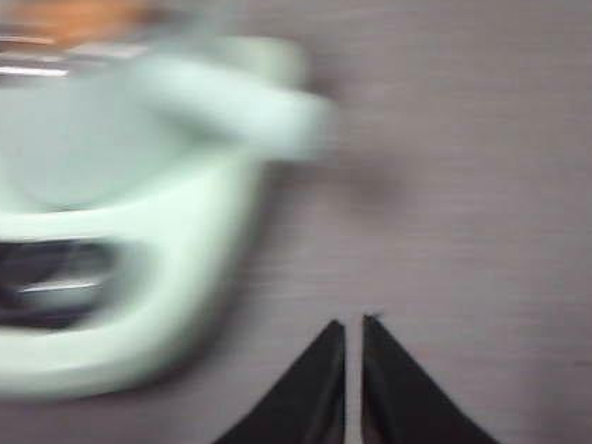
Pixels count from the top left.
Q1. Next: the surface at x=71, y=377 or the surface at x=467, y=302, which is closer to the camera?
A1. The surface at x=71, y=377

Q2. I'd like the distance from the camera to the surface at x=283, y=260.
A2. 14.3 inches

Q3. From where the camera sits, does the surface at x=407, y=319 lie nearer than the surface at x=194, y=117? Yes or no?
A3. No

